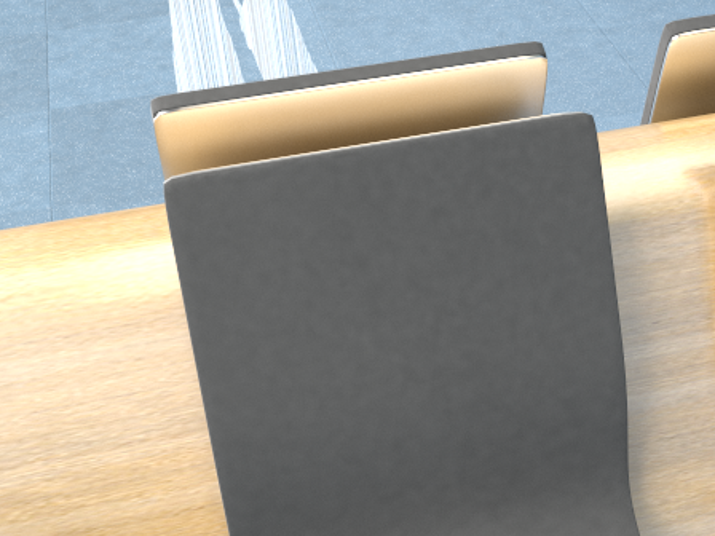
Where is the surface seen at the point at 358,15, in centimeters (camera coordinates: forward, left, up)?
(407, -1, 72)

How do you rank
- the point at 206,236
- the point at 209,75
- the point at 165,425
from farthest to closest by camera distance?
the point at 209,75 → the point at 165,425 → the point at 206,236

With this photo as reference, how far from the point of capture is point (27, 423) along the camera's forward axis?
1.66 metres

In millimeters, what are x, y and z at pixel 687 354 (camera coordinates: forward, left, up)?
(1758, -416, -110)

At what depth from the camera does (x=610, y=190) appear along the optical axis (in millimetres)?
1710

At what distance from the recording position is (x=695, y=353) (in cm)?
176

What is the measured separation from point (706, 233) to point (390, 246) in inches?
16.3

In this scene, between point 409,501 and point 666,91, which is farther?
point 666,91

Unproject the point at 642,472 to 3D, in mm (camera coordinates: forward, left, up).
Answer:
(1785, -364, -264)

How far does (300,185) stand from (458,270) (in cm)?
20

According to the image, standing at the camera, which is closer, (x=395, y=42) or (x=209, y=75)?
(x=209, y=75)

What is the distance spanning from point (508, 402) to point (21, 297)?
1.85ft

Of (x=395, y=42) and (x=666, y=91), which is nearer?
(x=666, y=91)

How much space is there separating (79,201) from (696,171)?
192cm

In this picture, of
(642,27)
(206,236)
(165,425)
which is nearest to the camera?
(206,236)

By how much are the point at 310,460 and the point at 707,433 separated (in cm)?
52

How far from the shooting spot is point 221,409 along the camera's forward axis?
5.29 ft

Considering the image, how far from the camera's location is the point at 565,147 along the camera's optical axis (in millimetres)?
1612

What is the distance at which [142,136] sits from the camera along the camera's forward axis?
3567 millimetres

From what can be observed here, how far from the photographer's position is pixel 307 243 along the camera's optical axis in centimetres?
159

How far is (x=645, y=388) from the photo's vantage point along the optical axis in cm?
176

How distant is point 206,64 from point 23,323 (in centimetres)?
115

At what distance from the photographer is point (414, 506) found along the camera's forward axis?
170cm
